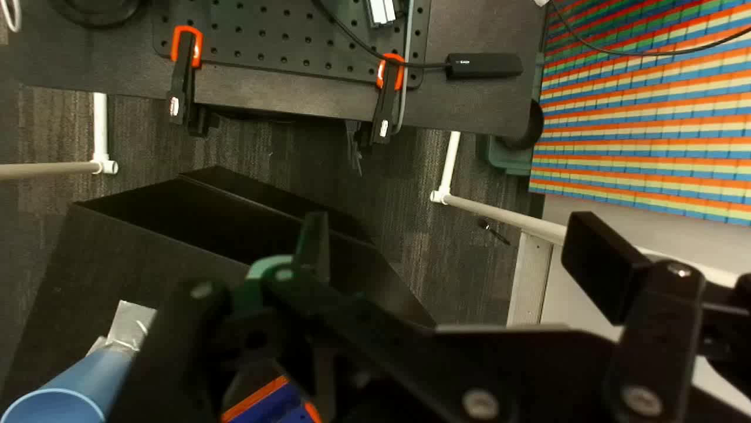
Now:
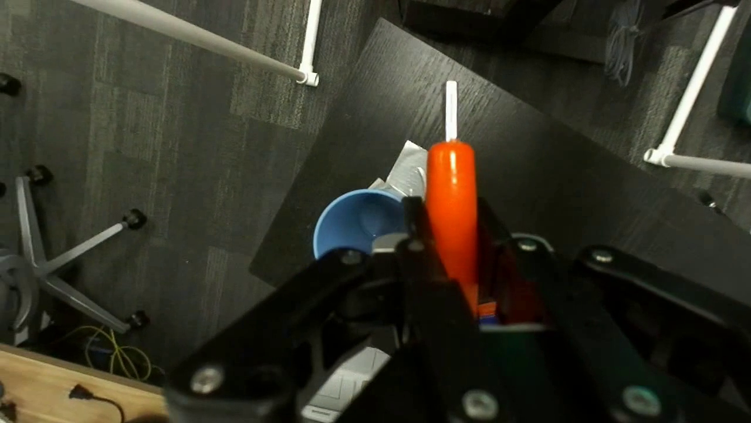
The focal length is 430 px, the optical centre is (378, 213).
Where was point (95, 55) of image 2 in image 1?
out of view
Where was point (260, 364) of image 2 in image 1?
on the gripper
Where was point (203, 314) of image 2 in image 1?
out of view
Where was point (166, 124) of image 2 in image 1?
out of view
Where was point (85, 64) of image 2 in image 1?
out of view
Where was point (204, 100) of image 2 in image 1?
out of view
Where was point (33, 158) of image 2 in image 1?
out of view
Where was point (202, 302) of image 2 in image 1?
out of view
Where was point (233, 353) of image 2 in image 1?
on the gripper
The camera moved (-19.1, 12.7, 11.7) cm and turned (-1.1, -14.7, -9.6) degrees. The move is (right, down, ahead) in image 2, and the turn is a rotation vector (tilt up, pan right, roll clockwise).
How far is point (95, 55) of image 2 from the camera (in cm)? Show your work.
Same point in image 1: out of view, so can't triangulate
Estimated depth ≈ 129.7 cm
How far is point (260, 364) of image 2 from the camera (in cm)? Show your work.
Same point in image 1: it moves with the camera, so can't triangulate
Estimated depth ≈ 8.2 cm
